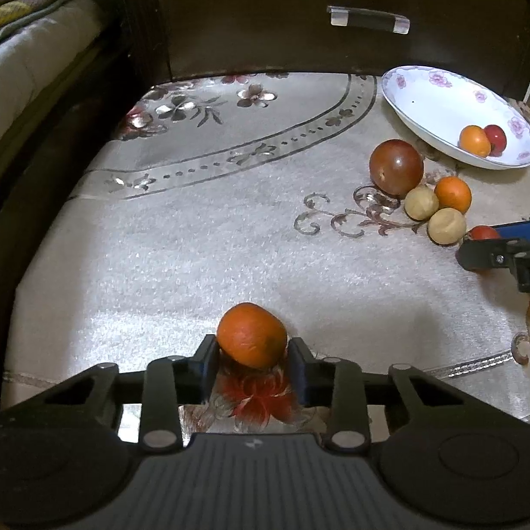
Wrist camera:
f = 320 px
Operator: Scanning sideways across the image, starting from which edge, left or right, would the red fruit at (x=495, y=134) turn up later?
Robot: Left.
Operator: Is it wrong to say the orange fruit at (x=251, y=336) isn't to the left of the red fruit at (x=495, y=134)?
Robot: Yes.
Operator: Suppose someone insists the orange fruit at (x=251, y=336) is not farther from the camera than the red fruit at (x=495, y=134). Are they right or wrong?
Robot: Right.
